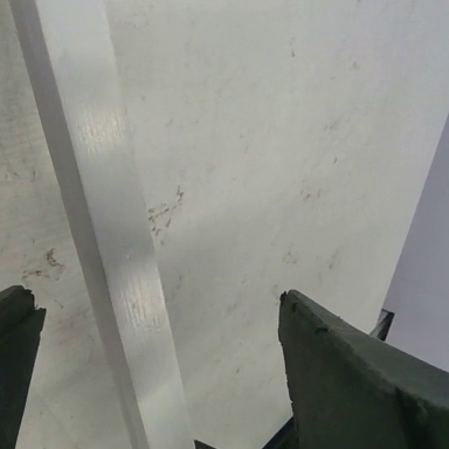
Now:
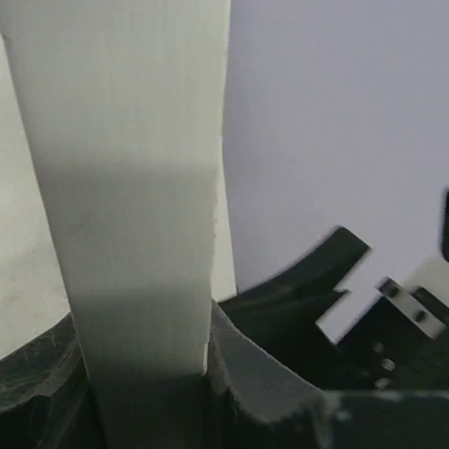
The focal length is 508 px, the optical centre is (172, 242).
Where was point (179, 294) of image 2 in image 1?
moved
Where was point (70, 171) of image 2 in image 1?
moved
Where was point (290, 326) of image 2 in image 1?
moved
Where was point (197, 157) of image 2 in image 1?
moved
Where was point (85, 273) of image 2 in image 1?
moved
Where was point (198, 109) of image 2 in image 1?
moved
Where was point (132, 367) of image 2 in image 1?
moved
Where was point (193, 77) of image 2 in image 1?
moved
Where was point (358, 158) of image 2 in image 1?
out of view
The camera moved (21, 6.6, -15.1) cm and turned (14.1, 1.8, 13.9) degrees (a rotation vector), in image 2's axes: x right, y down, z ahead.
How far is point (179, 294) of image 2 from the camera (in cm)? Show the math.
Same point in image 1: it moved, so can't triangulate
Estimated depth: about 8.4 cm
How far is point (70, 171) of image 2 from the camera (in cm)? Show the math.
Same point in image 1: it moved, so can't triangulate
Estimated depth: about 6.7 cm
